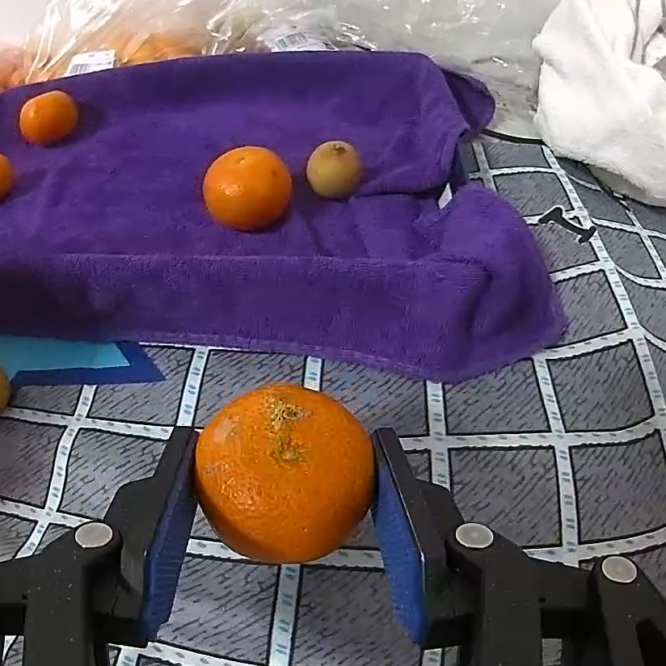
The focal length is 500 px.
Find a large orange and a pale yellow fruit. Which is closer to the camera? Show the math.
Large orange: at (284, 477), depth ≈ 9.4 cm
Pale yellow fruit: at (335, 170), depth ≈ 21.9 cm
Compare the depths: 9.4 < 21.9
Closer to the camera: large orange
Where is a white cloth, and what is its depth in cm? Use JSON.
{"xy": [635, 61], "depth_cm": 19.8}
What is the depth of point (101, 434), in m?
0.165
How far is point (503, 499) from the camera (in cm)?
13.4
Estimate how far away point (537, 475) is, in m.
0.137
